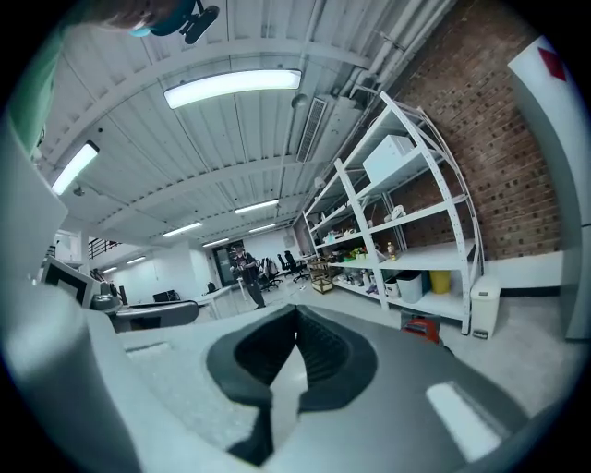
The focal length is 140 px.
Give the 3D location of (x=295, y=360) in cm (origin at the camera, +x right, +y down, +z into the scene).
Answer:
(-0.4, 121.7, 109.6)

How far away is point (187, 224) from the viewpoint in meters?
3.808

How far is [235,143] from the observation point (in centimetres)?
183.4

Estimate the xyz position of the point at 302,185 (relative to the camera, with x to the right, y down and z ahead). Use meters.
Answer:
(0.183, -1.560, 4.069)

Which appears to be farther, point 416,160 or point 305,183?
point 305,183

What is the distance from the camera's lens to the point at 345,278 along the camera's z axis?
2568 millimetres

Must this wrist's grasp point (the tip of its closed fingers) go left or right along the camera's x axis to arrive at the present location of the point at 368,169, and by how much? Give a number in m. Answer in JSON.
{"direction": "right", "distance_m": 0.746}

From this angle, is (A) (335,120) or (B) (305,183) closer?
(A) (335,120)

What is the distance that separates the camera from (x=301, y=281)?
4695 millimetres

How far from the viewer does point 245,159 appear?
227.1 centimetres

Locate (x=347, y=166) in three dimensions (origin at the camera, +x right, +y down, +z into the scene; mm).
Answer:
(631, -860, 1551)

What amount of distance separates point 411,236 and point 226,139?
2.933m

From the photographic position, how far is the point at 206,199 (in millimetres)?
3028

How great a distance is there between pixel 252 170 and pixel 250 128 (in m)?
0.791

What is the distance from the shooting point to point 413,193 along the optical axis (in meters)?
1.347

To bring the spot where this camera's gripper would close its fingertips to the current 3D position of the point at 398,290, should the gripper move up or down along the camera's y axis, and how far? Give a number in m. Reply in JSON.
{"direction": "down", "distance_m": 0.523}

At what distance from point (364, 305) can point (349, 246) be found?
1.440 meters

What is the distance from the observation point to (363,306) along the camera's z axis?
175.1cm

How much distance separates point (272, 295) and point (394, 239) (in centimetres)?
346.4

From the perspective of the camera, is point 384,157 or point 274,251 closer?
point 384,157

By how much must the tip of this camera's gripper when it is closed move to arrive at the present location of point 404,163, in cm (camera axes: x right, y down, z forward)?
(82.7, -60.7, 72.7)

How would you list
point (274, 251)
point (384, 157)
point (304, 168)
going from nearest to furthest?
point (384, 157) < point (304, 168) < point (274, 251)

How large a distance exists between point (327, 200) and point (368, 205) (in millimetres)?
864

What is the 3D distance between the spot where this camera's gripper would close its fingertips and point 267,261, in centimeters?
505.8

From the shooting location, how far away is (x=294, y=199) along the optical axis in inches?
185.00

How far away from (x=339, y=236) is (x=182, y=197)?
3.400 m

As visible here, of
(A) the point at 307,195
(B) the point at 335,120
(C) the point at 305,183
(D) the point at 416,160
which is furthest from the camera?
(A) the point at 307,195
